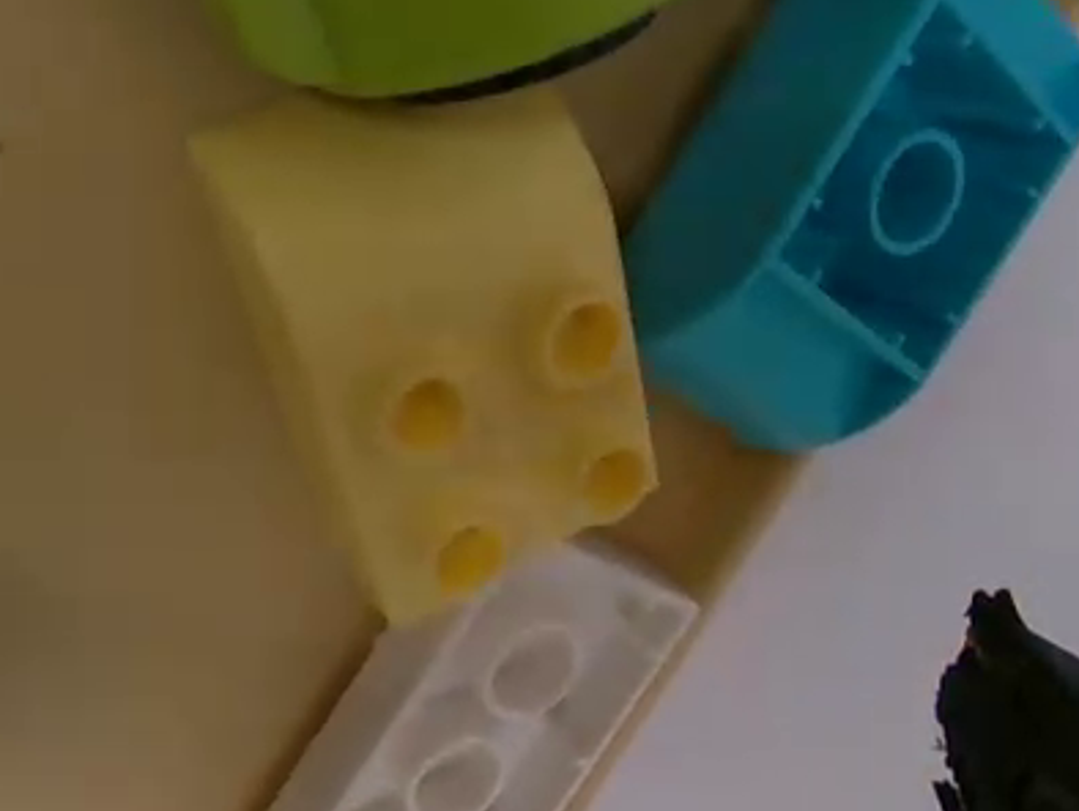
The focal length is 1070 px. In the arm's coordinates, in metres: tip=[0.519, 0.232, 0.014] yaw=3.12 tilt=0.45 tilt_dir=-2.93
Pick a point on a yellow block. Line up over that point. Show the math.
Yellow block: pixel (340, 272)
Going straight down, the gripper lands at: (376, 621)
Error right in the picture ≈ -0.002 m
Error up in the picture ≈ 0.035 m
Picture right, in the arm's axes = (cos(yaw), sin(yaw)) = (cos(3.12), sin(3.12)) = (-1.000, 0.022)
Picture up, in the arm's axes = (-sin(yaw), cos(yaw)) = (-0.022, -1.000)
Move = error right * picture right + error up * picture up = -0.002 * (-1.000, 0.022) + 0.035 * (-0.022, -1.000) = (0.001, -0.035) m
Target = tip + move = (0.519, 0.232) + (0.001, -0.035) = (0.520, 0.197) m
Length of the move = sqrt(0.001^2 + (-0.035)^2) = 0.035 m
Lined up before the move (within 0.02 m)? 0.035 >= 0.02, so no
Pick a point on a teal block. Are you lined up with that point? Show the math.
Teal block: pixel (776, 176)
Going straight down, the gripper lands at: (376, 621)
Error right in the picture ≈ 0.043 m
Error up in the picture ≈ 0.039 m
Picture right, in the arm's axes = (cos(yaw), sin(yaw)) = (cos(3.12), sin(3.12)) = (-1.000, 0.022)
Picture up, in the arm's axes = (-sin(yaw), cos(yaw)) = (-0.022, -1.000)
Move = error right * picture right + error up * picture up = 0.043 * (-1.000, 0.022) + 0.039 * (-0.022, -1.000) = (-0.044, -0.038) m
Target = tip + move = (0.519, 0.232) + (-0.044, -0.038) = (0.475, 0.194) m
Length of the move = sqrt((-0.044)^2 + (-0.038)^2) = 0.058 m
Lined up (within 0.02 m)? 0.058 >= 0.02, so no
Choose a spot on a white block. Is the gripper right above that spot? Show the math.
White block: pixel (447, 727)
Going straight down, the gripper lands at: (376, 621)
Error right in the picture ≈ 0.012 m
Error up in the picture ≈ -0.024 m
Picture right, in the arm's axes = (cos(yaw), sin(yaw)) = (cos(3.12), sin(3.12)) = (-1.000, 0.022)
Picture up, in the arm's axes = (-sin(yaw), cos(yaw)) = (-0.022, -1.000)
Move = error right * picture right + error up * picture up = 0.012 * (-1.000, 0.022) + (-0.024) * (-0.022, -1.000) = (-0.011, 0.024) m
Target = tip + move = (0.519, 0.232) + (-0.011, 0.024) = (0.508, 0.256) m
Length of the move = sqrt((-0.011)^2 + 0.024^2) = 0.026 m
Lined up (within 0.02 m)? 0.026 >= 0.02, so no
